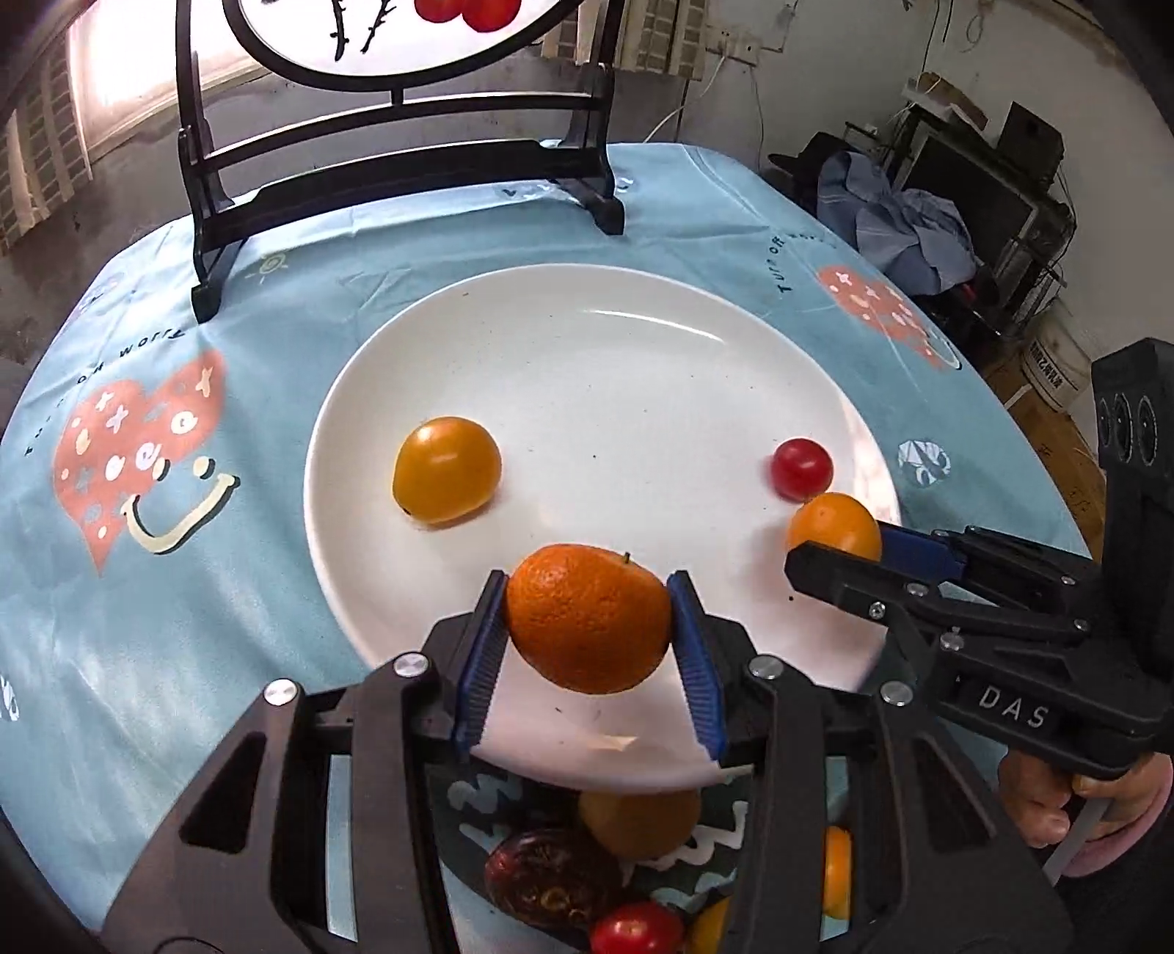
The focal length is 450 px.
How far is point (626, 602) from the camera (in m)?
0.10
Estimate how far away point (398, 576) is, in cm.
14.5
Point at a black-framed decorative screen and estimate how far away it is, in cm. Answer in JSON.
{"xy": [394, 175], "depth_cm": 29.0}
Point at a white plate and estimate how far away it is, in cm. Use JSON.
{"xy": [632, 353], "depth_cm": 24.4}
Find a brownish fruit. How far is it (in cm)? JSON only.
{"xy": [639, 819], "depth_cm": 10.3}
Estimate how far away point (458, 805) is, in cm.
11.5
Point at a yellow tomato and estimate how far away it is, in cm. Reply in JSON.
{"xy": [446, 470], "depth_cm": 14.9}
